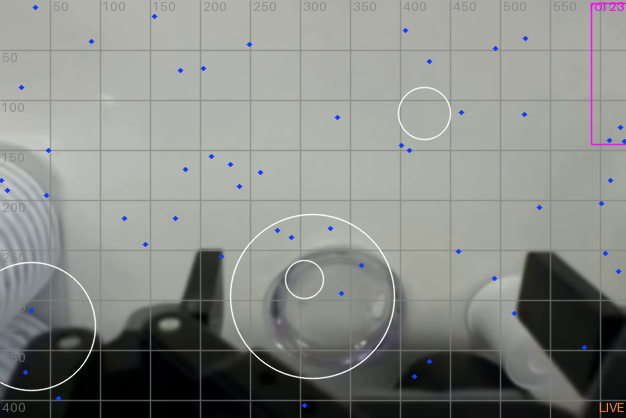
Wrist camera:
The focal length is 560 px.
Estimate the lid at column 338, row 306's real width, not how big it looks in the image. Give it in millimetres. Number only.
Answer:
83
